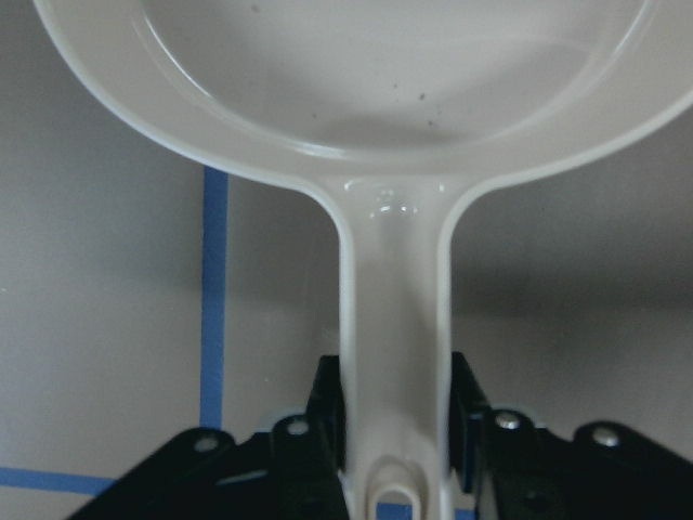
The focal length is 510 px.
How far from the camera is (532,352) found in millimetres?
219

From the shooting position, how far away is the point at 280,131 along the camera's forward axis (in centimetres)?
18.3

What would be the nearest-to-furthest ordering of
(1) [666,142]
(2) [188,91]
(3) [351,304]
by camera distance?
(3) [351,304] < (2) [188,91] < (1) [666,142]

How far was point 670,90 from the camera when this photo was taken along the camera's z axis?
154 mm

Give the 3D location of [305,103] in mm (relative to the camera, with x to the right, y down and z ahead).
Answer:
(-18, -56, 182)

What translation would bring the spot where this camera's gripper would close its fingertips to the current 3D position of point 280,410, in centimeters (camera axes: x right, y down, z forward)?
(-4.4, 2.9, 6.7)

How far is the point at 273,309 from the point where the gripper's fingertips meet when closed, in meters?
0.07

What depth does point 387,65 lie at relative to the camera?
0.585 ft

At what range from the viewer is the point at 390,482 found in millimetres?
146

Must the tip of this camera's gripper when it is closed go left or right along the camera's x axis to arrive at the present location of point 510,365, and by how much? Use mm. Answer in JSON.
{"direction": "right", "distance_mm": 56}

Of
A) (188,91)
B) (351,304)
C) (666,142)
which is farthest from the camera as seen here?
(666,142)

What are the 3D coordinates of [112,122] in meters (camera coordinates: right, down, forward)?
(-0.097, -0.054, 0.202)

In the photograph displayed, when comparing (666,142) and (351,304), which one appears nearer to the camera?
(351,304)

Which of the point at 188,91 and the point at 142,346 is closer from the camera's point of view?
the point at 188,91

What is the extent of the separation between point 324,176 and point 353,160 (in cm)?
2.5

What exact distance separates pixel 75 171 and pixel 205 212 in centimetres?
5.5

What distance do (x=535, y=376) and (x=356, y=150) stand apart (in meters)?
0.13

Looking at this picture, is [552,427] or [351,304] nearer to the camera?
[351,304]

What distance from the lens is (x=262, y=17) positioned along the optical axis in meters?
0.17

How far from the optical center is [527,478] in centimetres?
8.2

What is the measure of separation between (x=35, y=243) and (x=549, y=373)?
0.743 ft

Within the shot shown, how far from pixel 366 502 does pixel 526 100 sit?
143 mm

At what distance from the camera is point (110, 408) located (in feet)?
0.74

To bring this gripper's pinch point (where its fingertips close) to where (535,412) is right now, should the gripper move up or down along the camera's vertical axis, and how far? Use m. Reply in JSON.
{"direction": "down", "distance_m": 0.030}

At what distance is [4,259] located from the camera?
213 mm

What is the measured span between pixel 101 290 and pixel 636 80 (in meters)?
0.22

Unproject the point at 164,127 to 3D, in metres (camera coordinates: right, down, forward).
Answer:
(-0.059, -0.041, 0.158)
